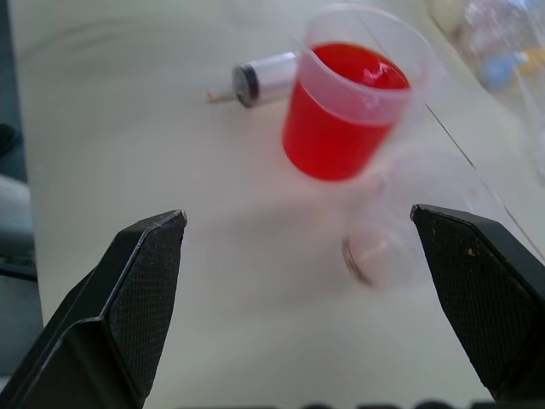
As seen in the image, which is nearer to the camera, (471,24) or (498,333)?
(498,333)

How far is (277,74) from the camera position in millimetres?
306

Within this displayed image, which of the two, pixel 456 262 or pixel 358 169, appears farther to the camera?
pixel 358 169

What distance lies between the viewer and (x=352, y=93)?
212 mm

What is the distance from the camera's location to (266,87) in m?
0.304

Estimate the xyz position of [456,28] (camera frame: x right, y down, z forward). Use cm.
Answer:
(22.6, -20.9, 39.8)

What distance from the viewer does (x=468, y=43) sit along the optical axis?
390mm

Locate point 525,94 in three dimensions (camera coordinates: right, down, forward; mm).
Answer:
(282, -119, 363)

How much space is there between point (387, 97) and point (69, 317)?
21.1 centimetres

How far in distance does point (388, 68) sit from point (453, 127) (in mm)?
151

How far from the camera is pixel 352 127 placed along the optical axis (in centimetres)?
23.6

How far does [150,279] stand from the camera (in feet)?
0.242

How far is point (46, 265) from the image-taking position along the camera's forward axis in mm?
223

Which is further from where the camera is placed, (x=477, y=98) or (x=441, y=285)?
(x=477, y=98)

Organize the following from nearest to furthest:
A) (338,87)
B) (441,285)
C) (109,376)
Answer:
1. (109,376)
2. (441,285)
3. (338,87)

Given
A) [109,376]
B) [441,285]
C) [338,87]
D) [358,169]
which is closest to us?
[109,376]

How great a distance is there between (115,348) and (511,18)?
51.9cm

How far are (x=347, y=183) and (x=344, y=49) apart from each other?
0.107 m

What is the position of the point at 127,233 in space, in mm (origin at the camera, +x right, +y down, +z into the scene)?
(-32, 7, 76)

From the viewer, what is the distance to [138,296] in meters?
0.068

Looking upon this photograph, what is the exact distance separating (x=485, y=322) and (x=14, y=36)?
42.0cm

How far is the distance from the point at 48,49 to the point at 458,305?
0.384 metres

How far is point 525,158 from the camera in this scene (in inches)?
13.35
